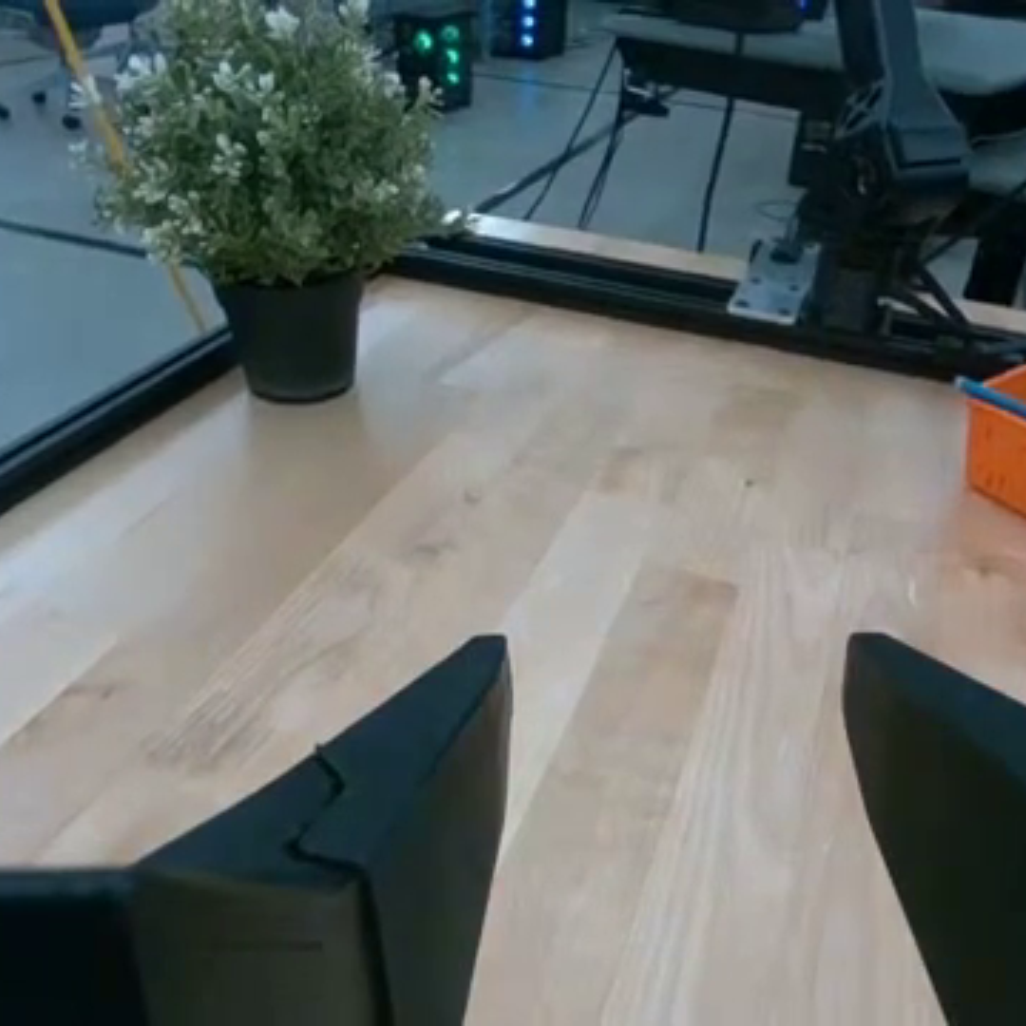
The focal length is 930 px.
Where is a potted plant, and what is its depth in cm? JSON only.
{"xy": [269, 183], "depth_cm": 43.9}
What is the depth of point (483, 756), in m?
0.09
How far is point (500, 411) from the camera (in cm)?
56.6
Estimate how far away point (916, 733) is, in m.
0.09
